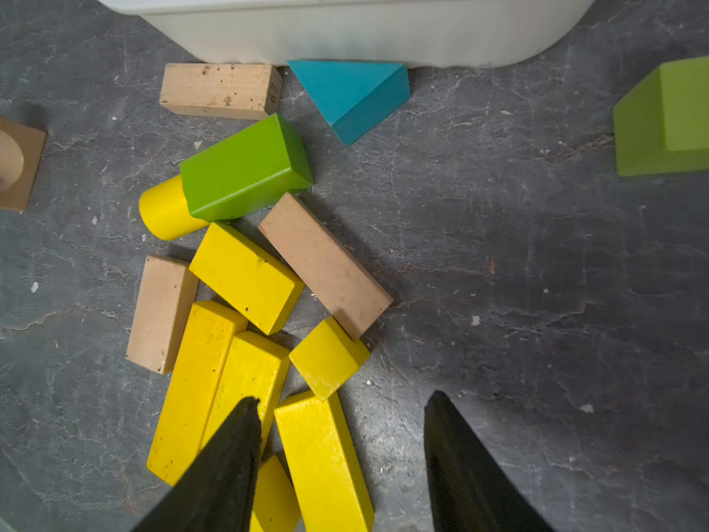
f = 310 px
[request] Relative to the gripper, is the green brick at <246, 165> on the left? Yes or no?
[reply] yes
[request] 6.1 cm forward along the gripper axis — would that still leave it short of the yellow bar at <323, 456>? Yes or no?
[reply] no
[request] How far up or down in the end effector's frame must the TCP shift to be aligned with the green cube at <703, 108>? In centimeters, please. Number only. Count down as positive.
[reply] -7.8
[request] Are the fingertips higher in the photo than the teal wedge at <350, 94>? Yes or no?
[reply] no
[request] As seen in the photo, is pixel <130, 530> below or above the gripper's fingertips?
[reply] below
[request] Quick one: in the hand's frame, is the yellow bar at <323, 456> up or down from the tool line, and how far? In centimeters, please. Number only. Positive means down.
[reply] 6.4
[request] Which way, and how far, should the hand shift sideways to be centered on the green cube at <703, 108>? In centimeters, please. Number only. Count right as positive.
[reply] 12.1
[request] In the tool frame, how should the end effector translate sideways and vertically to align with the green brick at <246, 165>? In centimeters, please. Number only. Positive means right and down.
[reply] -4.6, -5.1
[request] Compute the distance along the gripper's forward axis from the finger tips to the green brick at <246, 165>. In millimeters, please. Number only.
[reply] 91
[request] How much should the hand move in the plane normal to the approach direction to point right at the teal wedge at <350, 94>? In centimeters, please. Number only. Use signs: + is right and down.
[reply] 0.4, -8.1
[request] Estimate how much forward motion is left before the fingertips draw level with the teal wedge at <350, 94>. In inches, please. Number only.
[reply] 3.6
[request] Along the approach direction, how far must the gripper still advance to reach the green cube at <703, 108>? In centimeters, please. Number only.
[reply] 5.0
